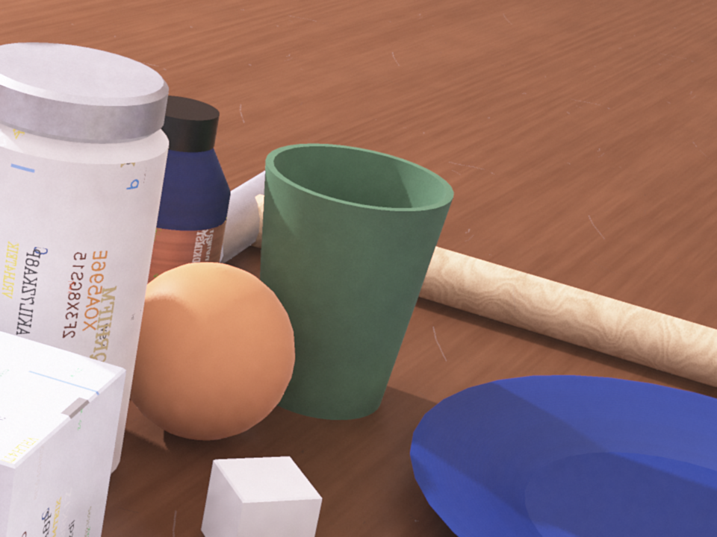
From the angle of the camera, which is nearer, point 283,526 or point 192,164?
point 283,526

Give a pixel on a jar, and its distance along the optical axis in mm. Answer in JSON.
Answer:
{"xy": [79, 199], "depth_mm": 547}

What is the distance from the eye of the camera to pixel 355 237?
652 millimetres

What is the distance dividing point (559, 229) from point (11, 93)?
0.477 meters

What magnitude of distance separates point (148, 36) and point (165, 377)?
60.3cm

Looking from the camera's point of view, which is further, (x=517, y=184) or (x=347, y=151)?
(x=517, y=184)

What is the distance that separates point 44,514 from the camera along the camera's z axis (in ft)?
1.642

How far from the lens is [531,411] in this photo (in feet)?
2.307

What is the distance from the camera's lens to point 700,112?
1274 millimetres

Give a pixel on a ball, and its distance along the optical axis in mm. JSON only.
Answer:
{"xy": [210, 351], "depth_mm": 616}

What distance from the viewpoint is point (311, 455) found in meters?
0.658

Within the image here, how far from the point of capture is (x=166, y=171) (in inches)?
26.57

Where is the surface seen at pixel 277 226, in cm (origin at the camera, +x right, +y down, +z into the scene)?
(-3.1, -1.6, 66.7)

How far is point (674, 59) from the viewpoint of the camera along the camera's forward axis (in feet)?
4.685

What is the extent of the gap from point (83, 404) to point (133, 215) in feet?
0.252

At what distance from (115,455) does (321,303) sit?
0.106 m

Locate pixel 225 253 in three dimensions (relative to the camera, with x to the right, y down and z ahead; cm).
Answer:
(-6.0, -0.7, 79.9)

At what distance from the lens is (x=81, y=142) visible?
545mm

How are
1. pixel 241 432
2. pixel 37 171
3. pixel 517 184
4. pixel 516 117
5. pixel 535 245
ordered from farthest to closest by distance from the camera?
pixel 516 117
pixel 517 184
pixel 535 245
pixel 241 432
pixel 37 171
